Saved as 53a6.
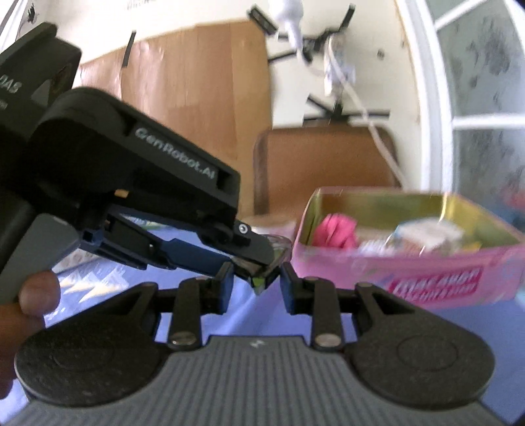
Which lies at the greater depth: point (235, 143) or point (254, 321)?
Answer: point (235, 143)
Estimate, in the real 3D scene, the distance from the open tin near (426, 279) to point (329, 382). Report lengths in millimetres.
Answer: about 199 mm
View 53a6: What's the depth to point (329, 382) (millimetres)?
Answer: about 41 mm
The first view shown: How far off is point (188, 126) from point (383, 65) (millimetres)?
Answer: about 535 mm
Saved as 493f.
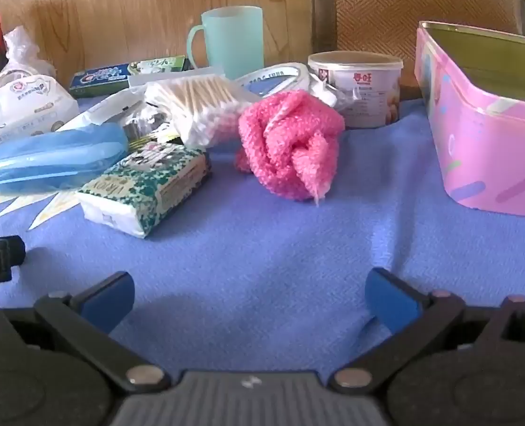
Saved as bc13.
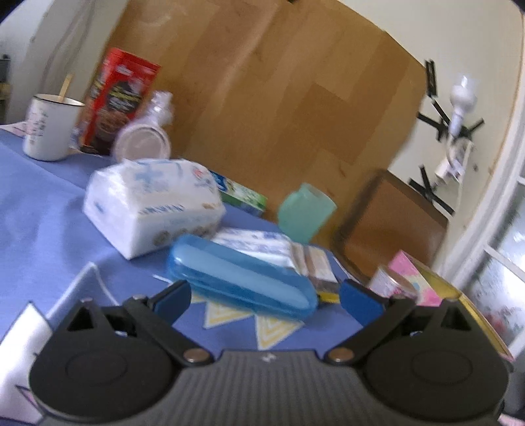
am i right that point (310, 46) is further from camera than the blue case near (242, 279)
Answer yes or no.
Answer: yes
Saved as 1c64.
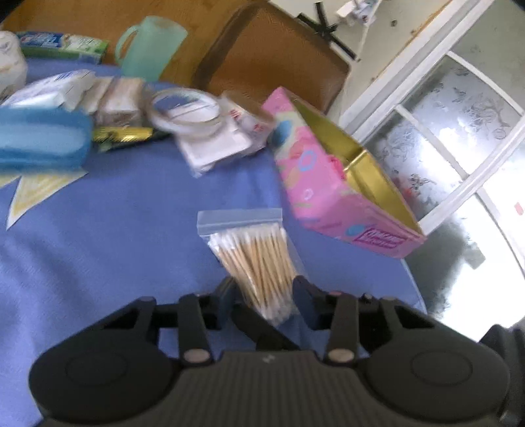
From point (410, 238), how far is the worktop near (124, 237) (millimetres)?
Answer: about 392 mm
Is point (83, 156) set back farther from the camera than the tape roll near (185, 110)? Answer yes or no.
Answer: no
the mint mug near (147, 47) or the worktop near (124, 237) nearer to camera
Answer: the worktop
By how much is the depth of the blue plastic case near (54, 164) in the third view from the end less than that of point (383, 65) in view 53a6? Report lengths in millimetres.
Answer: 271 mm
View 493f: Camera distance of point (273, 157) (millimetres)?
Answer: about 180 mm
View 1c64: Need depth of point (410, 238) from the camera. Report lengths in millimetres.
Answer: about 354 mm
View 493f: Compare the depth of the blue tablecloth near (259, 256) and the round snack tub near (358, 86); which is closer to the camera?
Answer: the blue tablecloth
